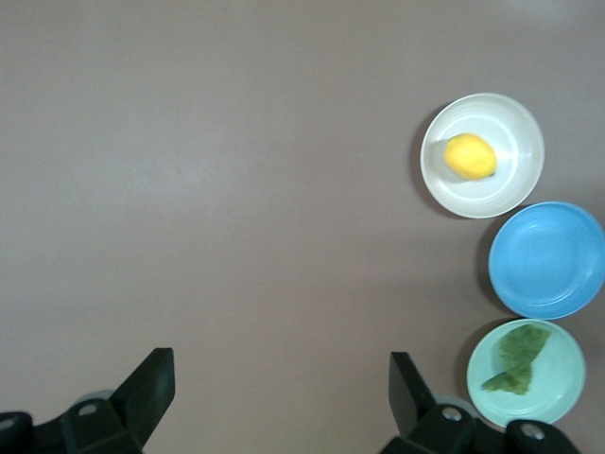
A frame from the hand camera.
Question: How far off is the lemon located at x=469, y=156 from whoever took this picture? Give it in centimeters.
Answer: 55 centimetres

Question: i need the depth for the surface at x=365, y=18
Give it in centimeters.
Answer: 59 centimetres

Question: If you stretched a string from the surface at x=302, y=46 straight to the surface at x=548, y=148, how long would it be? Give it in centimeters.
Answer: 44 centimetres

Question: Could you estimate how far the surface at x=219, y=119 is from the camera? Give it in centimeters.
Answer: 60 centimetres

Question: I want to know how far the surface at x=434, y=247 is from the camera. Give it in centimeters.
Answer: 62 centimetres

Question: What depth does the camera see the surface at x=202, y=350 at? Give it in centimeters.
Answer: 64 centimetres

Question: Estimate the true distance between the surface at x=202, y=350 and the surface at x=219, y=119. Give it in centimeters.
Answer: 40 centimetres

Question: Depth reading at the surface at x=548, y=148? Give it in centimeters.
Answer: 61 centimetres

